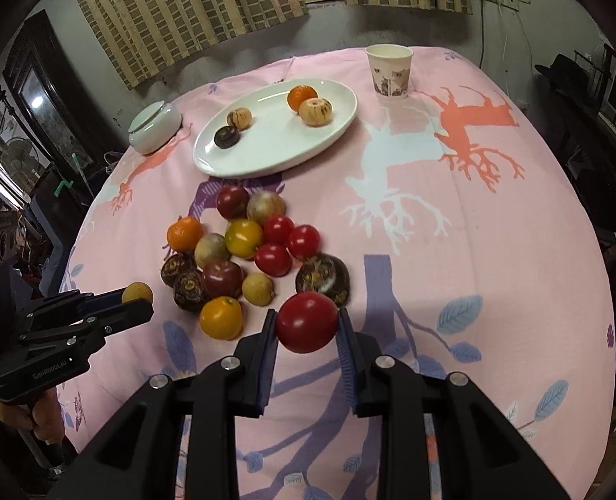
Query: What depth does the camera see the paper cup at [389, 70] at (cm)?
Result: About 27.2 cm
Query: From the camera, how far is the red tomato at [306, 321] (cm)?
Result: About 10.7 cm
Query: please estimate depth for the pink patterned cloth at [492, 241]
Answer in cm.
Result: About 18.4 cm
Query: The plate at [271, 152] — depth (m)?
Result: About 0.320 m
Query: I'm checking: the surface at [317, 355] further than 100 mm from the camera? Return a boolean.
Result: True
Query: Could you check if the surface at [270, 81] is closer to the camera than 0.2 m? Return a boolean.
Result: False
